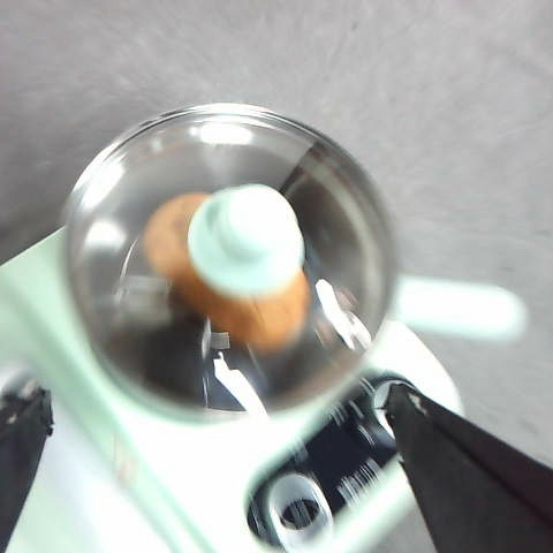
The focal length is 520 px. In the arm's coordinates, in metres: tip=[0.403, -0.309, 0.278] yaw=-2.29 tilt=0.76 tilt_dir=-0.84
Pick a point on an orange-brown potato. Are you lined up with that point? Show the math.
Orange-brown potato: at (270, 317)
Spot straight below the gripper: (184, 458)
Offset right in the image ≈ 0.034 m
Offset up in the image ≈ 0.057 m
Image right, in the arm's axes = (cos(yaw), sin(yaw)) = (cos(-2.29), sin(-2.29)) = (-0.659, -0.752)
Image up, in the arm's axes = (-sin(yaw), cos(yaw)) = (0.752, -0.659)
Move = offset right · image right + offset up · image up = 0.034 · (-0.659, -0.752) + 0.057 · (0.752, -0.659) = (0.020, -0.063) m
Goal = tip + move = (0.403, -0.309) + (0.020, -0.063) = (0.423, -0.372) m
Distance to move = √(0.020² + (-0.063)²) = 0.066 m
Lined up (within 0.02 m)? 0.066 ≥ 0.02, so no
